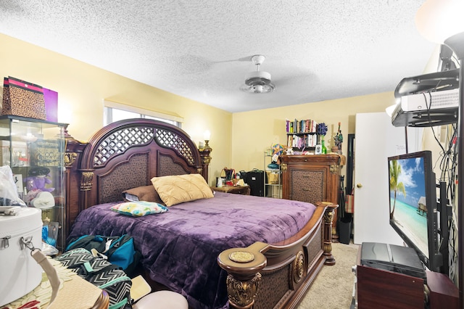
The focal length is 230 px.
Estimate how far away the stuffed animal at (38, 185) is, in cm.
190.9
